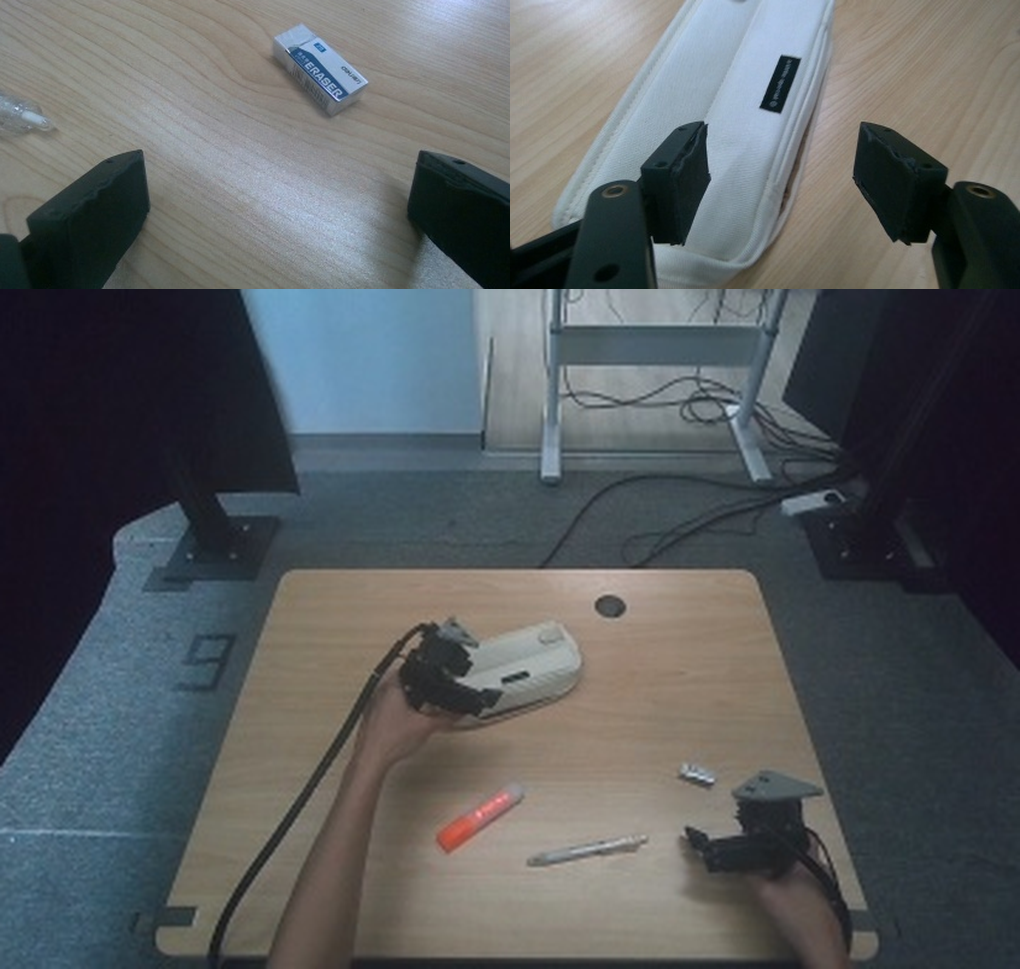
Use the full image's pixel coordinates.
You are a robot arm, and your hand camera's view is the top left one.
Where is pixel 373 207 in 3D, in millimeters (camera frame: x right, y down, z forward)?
(43, 23, 98)

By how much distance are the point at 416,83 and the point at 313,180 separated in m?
0.07

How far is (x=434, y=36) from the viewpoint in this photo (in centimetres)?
13.6

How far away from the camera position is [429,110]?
11.6 cm

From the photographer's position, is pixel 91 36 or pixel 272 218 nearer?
pixel 272 218

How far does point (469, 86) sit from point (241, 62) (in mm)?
105

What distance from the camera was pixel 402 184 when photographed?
102 millimetres

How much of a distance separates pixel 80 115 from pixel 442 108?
15.7cm

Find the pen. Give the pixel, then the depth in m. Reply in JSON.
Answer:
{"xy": [16, 118], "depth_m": 0.107}

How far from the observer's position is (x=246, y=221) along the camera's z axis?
95mm

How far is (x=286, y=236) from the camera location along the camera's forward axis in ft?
0.31

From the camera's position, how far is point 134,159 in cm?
7.7

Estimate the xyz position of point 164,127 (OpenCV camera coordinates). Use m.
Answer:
(-0.038, -0.007, 0.112)

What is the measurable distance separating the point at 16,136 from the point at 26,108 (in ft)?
0.04

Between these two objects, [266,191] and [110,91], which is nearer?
[266,191]

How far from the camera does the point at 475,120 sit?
0.11m

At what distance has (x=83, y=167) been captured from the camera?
104 millimetres

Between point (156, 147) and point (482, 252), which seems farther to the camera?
point (156, 147)
